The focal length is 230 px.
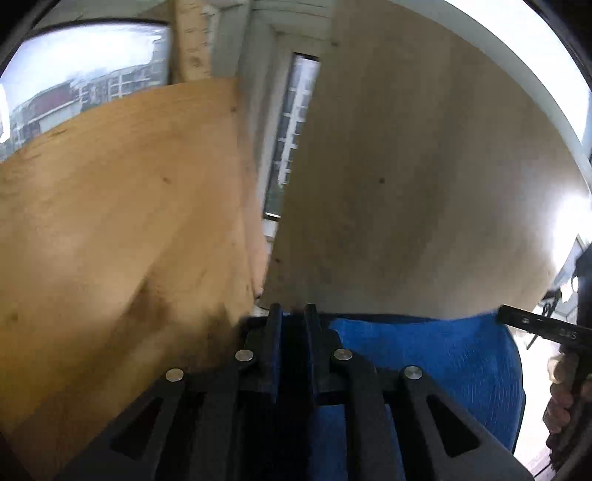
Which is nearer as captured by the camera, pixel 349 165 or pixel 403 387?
pixel 403 387

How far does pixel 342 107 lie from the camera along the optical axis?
21.2 centimetres

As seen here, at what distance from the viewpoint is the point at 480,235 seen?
239mm

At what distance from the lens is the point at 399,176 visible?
0.233 m

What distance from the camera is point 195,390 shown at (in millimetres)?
63

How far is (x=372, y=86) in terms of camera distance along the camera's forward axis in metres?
0.192

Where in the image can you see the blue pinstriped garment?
(426, 352)

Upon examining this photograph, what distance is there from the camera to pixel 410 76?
0.173 meters

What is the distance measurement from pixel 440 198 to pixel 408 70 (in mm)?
160

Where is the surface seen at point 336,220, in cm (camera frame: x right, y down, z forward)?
(5.3, -3.6, 27.2)

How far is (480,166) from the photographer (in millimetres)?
198

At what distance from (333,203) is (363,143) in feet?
0.263

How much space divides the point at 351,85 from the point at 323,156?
0.302 ft

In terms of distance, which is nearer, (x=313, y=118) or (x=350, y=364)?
(x=350, y=364)

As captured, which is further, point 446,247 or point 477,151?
point 446,247

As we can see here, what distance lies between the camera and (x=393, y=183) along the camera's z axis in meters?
0.238

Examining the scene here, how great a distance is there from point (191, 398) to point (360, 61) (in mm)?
305

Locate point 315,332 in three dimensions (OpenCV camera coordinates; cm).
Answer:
(1.0, 3.7, 9.9)
